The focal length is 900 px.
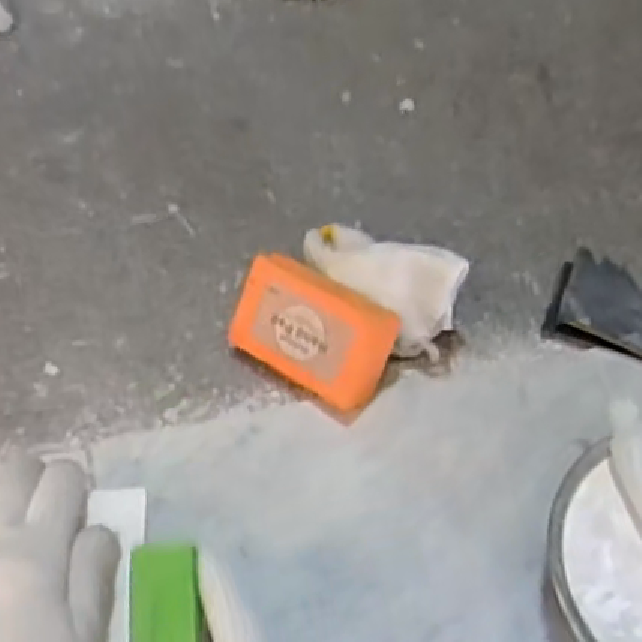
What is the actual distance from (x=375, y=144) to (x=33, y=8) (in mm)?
328

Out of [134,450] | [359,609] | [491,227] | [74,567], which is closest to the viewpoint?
[74,567]

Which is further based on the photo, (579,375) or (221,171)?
(221,171)

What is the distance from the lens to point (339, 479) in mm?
512

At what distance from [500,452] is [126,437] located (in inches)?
8.71

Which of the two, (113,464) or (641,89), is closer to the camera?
(113,464)

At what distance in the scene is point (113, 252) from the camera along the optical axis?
622 mm

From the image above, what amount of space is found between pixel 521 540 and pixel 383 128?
35.4cm

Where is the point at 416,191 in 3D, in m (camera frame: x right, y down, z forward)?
(0.069, -0.095, 0.685)

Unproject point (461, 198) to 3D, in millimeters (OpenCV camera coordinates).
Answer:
(101, -88, 681)

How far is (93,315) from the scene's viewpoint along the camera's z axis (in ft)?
1.93

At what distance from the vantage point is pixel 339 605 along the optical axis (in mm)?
472

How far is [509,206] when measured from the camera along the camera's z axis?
0.68m

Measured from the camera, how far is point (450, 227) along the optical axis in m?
0.66

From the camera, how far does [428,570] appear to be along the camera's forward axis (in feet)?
1.61

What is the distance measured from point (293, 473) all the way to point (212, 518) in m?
0.05

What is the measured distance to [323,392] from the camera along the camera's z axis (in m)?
0.53

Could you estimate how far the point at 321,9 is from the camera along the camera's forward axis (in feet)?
2.66

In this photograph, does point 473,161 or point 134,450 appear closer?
point 134,450

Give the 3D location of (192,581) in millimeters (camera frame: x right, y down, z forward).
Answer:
(-55, 111, 376)

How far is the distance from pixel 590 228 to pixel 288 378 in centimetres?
26.3

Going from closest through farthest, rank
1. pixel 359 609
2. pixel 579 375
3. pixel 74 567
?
pixel 74 567 < pixel 359 609 < pixel 579 375

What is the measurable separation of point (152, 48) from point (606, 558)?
0.55 meters
